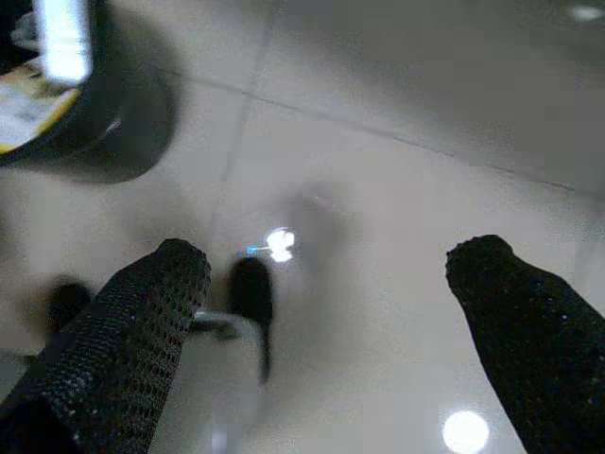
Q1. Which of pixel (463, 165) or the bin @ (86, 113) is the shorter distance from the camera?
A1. the bin @ (86, 113)

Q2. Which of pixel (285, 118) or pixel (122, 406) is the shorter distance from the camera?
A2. pixel (122, 406)

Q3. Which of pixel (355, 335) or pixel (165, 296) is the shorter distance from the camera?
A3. pixel (165, 296)

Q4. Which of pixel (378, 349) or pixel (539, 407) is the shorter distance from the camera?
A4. pixel (539, 407)

